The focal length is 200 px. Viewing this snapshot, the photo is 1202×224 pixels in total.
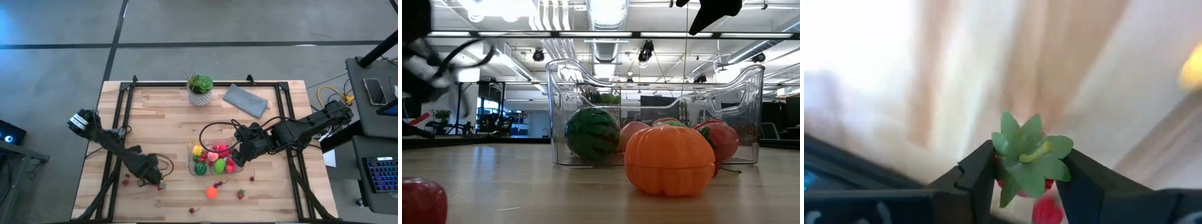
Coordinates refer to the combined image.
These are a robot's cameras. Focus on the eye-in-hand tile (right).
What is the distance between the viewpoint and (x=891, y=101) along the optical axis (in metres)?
0.133

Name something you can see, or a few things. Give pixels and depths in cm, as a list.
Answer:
- strawberry [1022, 163]: 8.6 cm

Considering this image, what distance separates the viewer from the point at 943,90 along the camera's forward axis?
11.9 cm

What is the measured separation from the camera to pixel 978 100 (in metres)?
0.117

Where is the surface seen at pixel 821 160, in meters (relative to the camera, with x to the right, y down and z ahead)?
(-0.147, 0.038, 0.161)

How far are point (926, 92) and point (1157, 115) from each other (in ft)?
0.414

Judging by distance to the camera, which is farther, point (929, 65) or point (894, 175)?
point (894, 175)

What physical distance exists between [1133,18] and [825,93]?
0.193m

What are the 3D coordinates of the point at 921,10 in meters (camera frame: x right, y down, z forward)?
(-0.040, -0.050, 0.097)

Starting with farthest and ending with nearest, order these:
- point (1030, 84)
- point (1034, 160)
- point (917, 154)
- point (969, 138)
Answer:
point (917, 154)
point (969, 138)
point (1030, 84)
point (1034, 160)

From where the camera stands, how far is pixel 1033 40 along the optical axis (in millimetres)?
93

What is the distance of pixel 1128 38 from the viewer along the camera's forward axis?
0.275 ft

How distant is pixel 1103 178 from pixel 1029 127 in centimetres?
3.6

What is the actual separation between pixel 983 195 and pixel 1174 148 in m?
0.104

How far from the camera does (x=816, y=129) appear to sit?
0.559 feet

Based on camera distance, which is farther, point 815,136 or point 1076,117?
point 815,136

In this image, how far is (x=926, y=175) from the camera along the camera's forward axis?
0.168 meters

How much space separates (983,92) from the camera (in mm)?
114
